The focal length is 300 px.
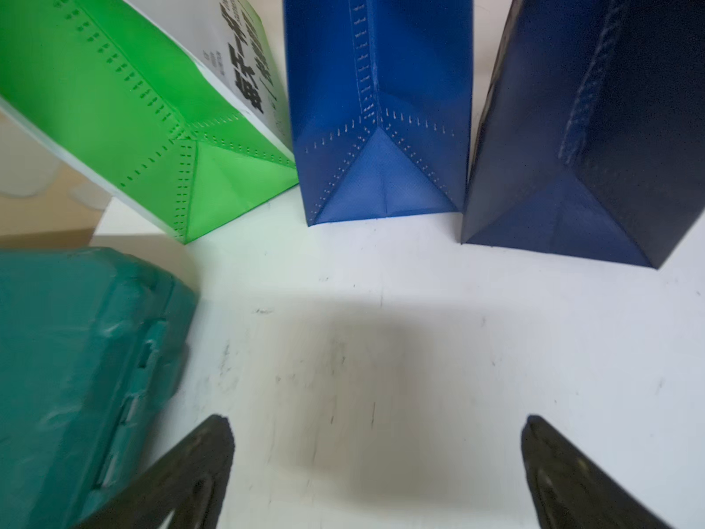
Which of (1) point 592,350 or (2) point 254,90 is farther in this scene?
(2) point 254,90

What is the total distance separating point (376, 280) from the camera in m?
0.180

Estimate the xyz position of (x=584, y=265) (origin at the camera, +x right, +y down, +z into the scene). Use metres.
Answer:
(0.129, 0.001, 0.153)

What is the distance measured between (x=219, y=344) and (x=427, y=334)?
0.125 metres

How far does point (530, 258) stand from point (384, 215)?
0.090 m

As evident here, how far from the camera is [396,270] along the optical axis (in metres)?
0.179

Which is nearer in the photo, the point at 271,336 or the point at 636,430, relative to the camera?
the point at 636,430

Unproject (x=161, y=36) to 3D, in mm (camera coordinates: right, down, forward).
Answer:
(-80, -90, 132)

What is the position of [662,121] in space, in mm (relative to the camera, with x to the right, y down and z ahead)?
(100, -43, 87)

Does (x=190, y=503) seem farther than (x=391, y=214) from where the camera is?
No

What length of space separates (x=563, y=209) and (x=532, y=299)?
0.161 ft

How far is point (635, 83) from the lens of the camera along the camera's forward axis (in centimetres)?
8.4

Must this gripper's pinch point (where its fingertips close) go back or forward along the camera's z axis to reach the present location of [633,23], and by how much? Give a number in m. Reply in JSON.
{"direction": "back", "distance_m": 0.019}

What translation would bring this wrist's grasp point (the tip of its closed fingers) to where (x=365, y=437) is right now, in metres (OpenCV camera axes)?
(-0.001, 0.031, 0.054)

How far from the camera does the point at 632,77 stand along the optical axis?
3.30 inches

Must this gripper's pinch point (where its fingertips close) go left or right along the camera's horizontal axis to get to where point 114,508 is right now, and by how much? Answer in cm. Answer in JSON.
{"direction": "left", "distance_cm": 5.7}

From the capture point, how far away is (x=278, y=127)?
0.186 meters

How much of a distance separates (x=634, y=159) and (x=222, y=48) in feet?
0.641

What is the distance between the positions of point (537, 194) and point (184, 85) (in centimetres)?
17.6

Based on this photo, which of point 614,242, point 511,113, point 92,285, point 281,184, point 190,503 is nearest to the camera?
point 190,503

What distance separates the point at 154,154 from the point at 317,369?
14.5cm

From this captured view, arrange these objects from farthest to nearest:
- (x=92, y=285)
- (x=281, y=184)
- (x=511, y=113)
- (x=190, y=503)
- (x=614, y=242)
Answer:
(x=281, y=184), (x=92, y=285), (x=614, y=242), (x=511, y=113), (x=190, y=503)

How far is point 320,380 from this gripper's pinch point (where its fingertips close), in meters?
0.075

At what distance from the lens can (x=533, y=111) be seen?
0.104m

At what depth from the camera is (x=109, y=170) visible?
16.5cm

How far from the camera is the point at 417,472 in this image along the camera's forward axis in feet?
0.451

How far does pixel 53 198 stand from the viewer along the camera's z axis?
0.838 feet
